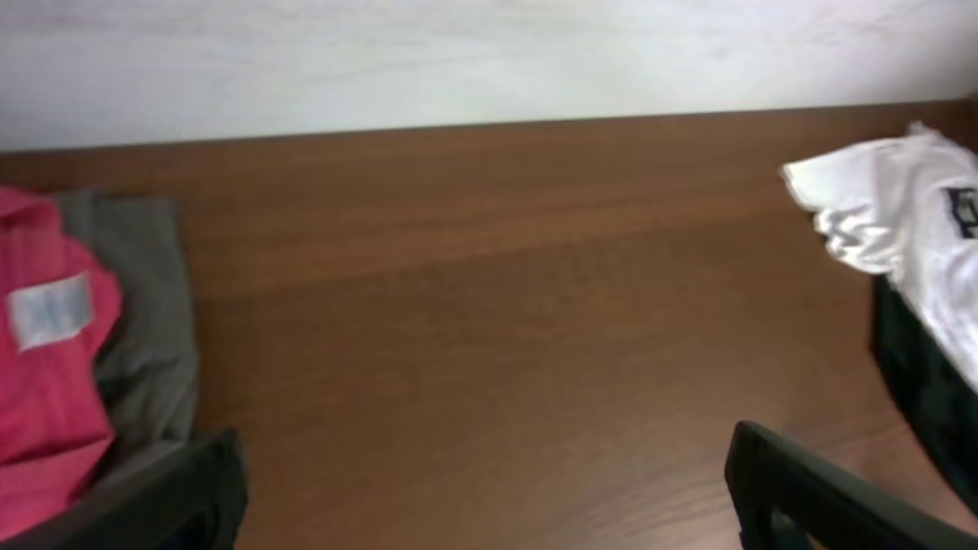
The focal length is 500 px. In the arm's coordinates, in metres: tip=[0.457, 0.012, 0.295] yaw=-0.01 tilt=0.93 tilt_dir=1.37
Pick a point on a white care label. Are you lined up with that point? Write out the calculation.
White care label: at (49, 307)
Going straight down, the gripper lands at: (385, 495)
Gap right in the picture ≈ -0.194 m
Gap up in the picture ≈ 0.086 m
Picture right, in the arm's axes = (cos(yaw), sin(yaw)) = (cos(-0.01), sin(-0.01)) = (1.000, -0.010)
Picture up, in the arm's axes = (-sin(yaw), cos(yaw)) = (0.010, 1.000)
Move = gap right × picture right + gap up × picture up = -0.194 × (1.000, -0.010) + 0.086 × (0.010, 1.000) = (-0.193, 0.088) m
New position = tip + move = (0.457, 0.012) + (-0.193, 0.088) = (0.264, 0.100) m
Length of the move = √((-0.193)² + 0.088²) = 0.212 m
Lined up (within 0.02 m)? 0.212 ≥ 0.02, so no
